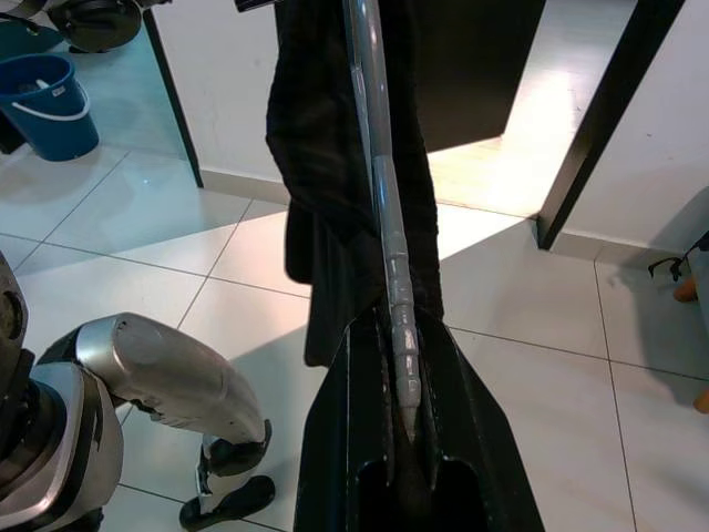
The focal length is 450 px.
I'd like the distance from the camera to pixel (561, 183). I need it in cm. 113.7
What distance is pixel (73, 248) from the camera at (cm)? 113.0
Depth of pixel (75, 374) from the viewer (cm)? 35.2
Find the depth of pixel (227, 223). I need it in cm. 121.2
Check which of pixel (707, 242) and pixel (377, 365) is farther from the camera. pixel (707, 242)
